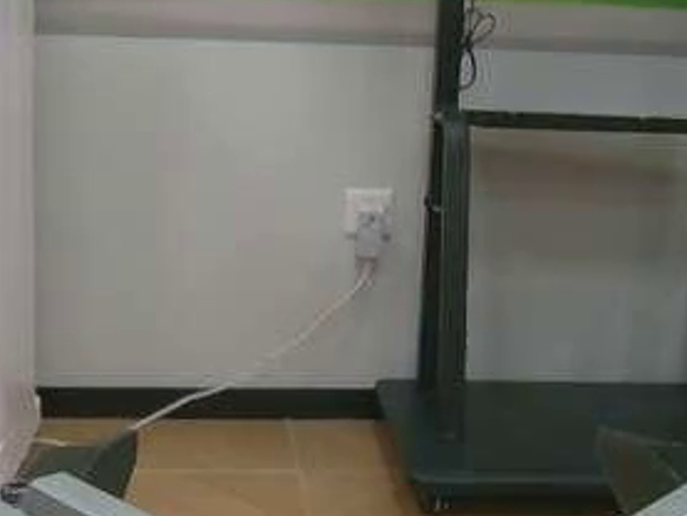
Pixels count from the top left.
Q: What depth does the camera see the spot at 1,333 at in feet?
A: Maybe 4.1 ft.
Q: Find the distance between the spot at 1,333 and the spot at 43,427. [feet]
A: About 1.4 ft apart.
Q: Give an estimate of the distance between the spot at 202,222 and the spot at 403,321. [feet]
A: My estimate is 1.3 ft.
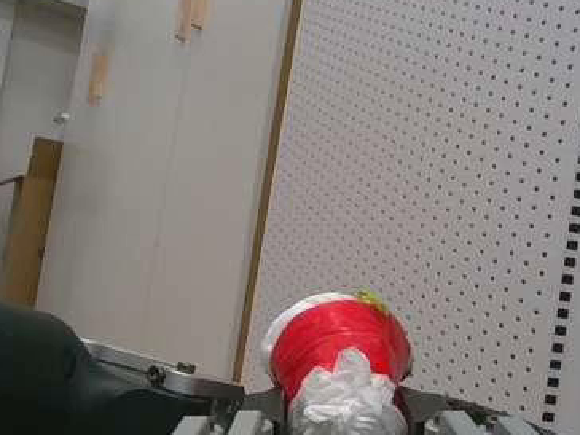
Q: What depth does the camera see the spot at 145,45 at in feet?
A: Maybe 5.2 ft.
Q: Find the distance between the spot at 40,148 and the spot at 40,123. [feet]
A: About 1.7 ft apart.
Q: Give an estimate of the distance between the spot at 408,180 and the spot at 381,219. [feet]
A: My estimate is 0.2 ft.
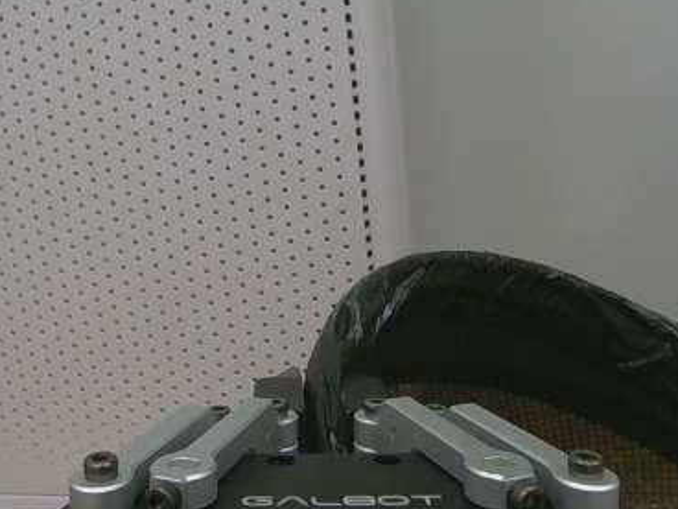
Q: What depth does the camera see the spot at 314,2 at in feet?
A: Maybe 2.0 ft.
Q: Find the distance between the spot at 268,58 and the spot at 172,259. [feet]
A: About 0.7 ft apart.
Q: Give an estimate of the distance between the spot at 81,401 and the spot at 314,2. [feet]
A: My estimate is 1.5 ft.
